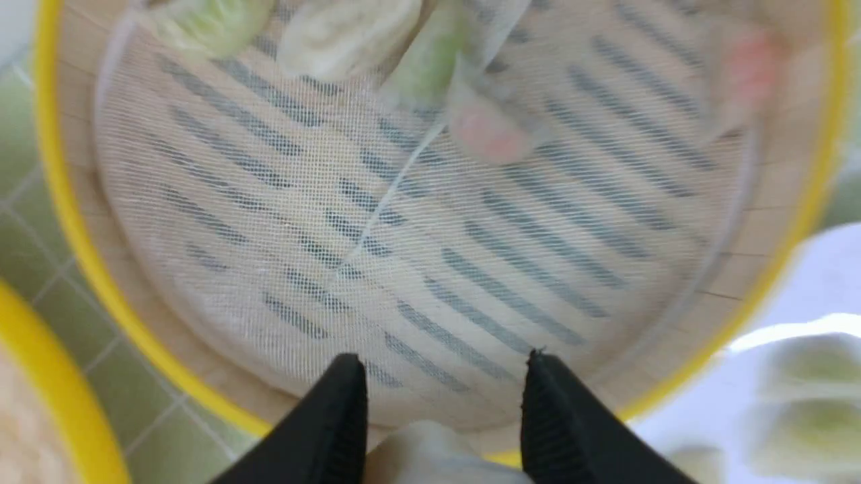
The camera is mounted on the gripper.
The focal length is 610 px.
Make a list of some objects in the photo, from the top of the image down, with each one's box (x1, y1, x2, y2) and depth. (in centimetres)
1. yellow rimmed round container: [36, 0, 852, 463]; 22.5 cm
2. white dumpling: [277, 0, 422, 82]; 21.2 cm
3. green dumpling: [382, 0, 472, 110]; 21.9 cm
4. white plate: [631, 224, 861, 484]; 25.0 cm
5. yellow rimmed round container: [0, 281, 130, 484]; 18.7 cm
6. white dumpling: [759, 335, 861, 403]; 24.2 cm
7. white dumpling: [749, 401, 861, 480]; 24.4 cm

